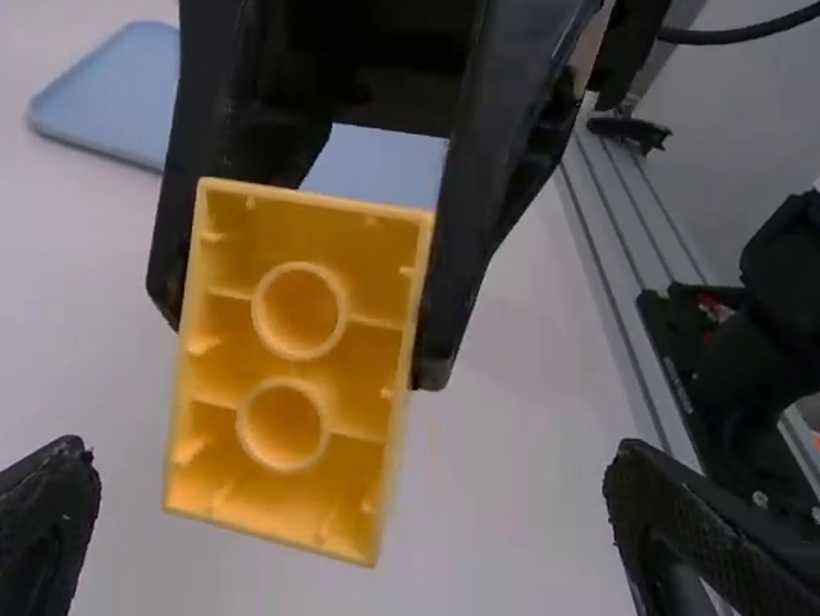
- Does the block at pixel (290,369) measure less than 7.5 cm from side to side?
- Yes.
- Estimate how far from the lens the block at pixel (290,369) is. [centimeters]
- Approx. 8.2 cm.
- What size is the block at pixel (290,369) along its longest edge in centimeters?
- Approx. 4.7 cm.
